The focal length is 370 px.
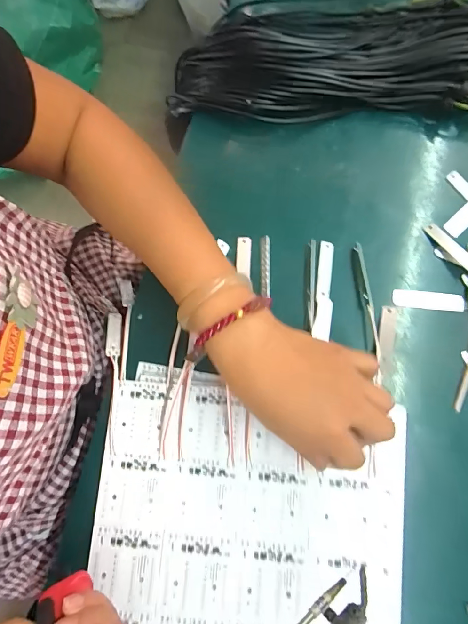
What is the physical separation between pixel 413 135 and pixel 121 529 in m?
0.448

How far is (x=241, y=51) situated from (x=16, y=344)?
0.335 m

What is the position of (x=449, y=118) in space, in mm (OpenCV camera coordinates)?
(216, -193, 363)

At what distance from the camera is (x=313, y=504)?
0.961 ft

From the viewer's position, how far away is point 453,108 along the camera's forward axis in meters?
0.357

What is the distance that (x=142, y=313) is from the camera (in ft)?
1.136

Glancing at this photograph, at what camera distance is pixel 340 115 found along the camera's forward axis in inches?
14.51

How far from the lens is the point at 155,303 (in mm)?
351

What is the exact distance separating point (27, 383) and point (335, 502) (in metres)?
0.242

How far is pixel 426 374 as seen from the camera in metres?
0.320

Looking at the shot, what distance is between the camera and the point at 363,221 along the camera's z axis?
1.160ft

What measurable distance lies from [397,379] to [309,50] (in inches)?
12.92

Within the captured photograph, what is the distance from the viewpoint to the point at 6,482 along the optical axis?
23.5 centimetres

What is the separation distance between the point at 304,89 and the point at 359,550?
1.346 feet

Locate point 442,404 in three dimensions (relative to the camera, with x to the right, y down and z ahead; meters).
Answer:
(0.180, 0.079, 0.314)

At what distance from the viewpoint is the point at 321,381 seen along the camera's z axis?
0.239m

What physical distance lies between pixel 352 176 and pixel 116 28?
4.508ft

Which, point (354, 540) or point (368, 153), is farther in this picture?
point (368, 153)

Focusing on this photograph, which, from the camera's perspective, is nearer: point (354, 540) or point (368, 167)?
point (354, 540)

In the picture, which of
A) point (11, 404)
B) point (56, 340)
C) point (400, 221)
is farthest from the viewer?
point (400, 221)

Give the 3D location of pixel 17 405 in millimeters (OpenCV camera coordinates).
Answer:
(-126, 55, 218)

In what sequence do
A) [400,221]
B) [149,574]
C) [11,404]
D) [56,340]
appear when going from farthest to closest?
[400,221], [149,574], [56,340], [11,404]

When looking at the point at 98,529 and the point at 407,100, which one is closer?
the point at 98,529
